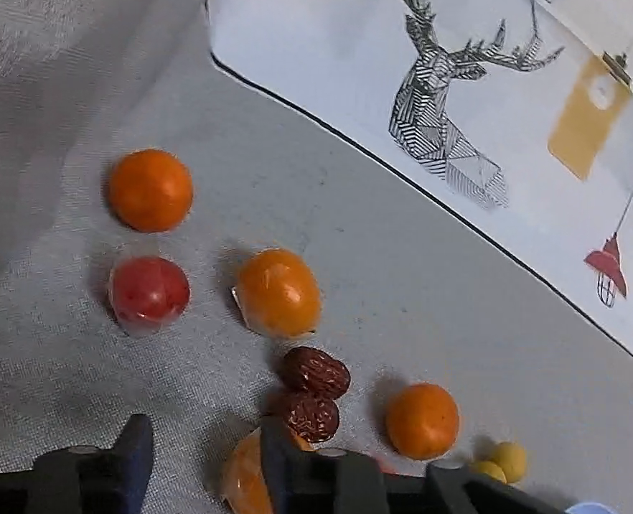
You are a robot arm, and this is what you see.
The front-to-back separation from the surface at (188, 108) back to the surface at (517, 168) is 15.7 cm.
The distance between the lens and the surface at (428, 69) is 42.0 cm.
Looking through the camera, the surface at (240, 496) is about 18.6 cm away.
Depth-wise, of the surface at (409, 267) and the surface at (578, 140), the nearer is the surface at (409, 267).
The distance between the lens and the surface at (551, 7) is 41.5 cm.
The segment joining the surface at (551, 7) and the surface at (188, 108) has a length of 34.7 cm.
